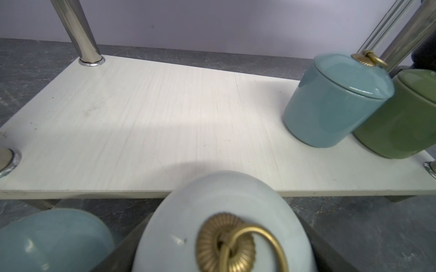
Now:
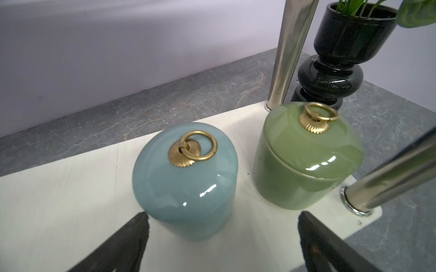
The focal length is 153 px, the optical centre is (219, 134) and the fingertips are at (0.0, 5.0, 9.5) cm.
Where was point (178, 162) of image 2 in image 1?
[360, 62]
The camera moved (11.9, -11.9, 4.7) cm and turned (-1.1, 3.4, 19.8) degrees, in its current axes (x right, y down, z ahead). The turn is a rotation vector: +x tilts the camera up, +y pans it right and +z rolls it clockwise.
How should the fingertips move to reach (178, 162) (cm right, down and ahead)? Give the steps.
Match in image 1: (360, 62)
Lens distortion: small
With the camera's turn undone = (360, 62) rotated by (1.1, -3.4, -19.8) degrees = (314, 21)
Disparity in y = 21 - 162 = -141 px
Pixels from centre = 21 - 134 = -113 px
Depth = (focal length × move down - pixels from centre × move ahead) / disparity = (153 × (-11.9) - (-113) × 4.7) / (-141) = (-1820.7 - (-531.1)) / (-141) = -1289.6 / (-141) = 9.1 cm
Right of the camera = (x - centre x) × depth / focal length = (178 - 219) × 9.1 / 153 = -2.4 cm
Down from the camera = (y - centre y) × depth / focal length = (162 - 134) × 9.1 / 153 = 1.7 cm
Offset = (right, down, depth) - fingertips = (-2.4, 1.7, 9.1) - (0.0, 5.0, 9.5) = (-2.4, -3.3, -0.4) cm
Would closing now pinch that exact spot? no
